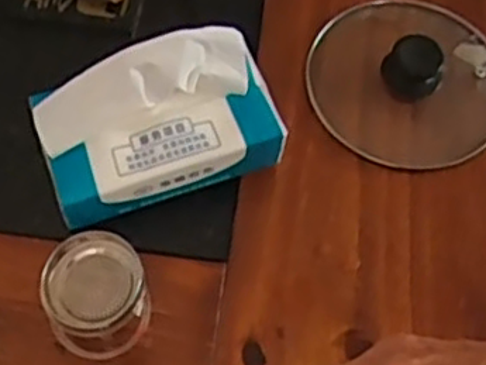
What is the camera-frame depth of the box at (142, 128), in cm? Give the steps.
Edges: (44, 159), (267, 86)
True size across the line of sight ≈ 15.8 cm
Size in pixels = √((267 − 44)² + (159 − 86)²) = 235 px
Focal length ≈ 820 px
Distance from the camera = focal length × true size ÷ size in pixels = 820 × 15.8 ÷ 235 = 55.1 cm
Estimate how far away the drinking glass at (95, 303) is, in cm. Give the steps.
Edges: (95, 230), (95, 360)
True size across the line of sight ≈ 8.1 cm
Size in pixels = 360 − 230 = 130 px
Distance from the camera = focal length × true size ÷ size in pixels = 820 × 8.1 ÷ 130 = 51.1 cm
